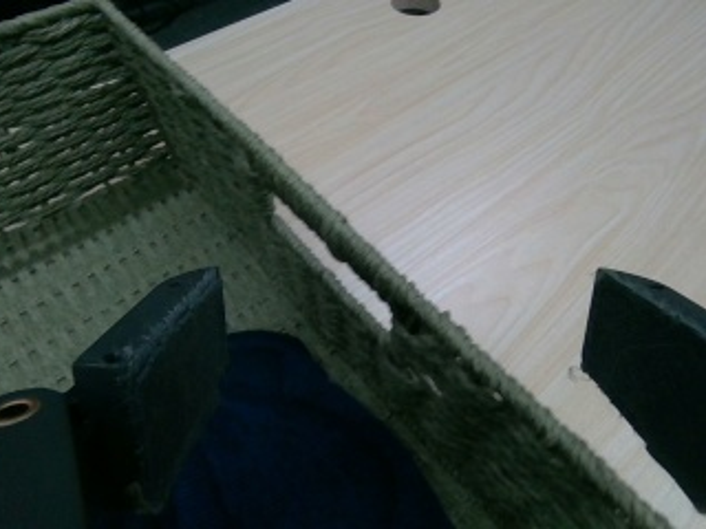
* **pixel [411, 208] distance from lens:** 32.1 cm
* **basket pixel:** [62, 155]
